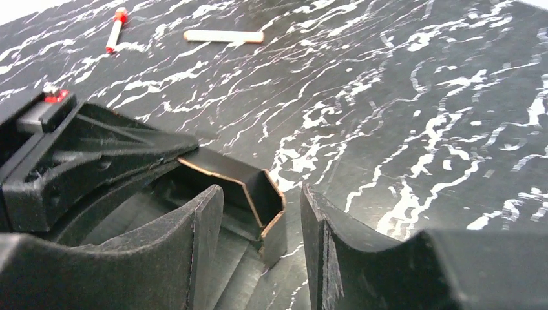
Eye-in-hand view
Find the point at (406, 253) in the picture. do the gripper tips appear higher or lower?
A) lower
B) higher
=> B
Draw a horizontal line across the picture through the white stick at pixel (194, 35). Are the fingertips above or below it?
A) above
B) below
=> B
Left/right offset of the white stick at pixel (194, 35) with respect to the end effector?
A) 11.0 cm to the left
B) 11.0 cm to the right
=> A
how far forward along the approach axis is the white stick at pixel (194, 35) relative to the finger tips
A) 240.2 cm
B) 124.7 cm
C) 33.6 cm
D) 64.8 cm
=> C
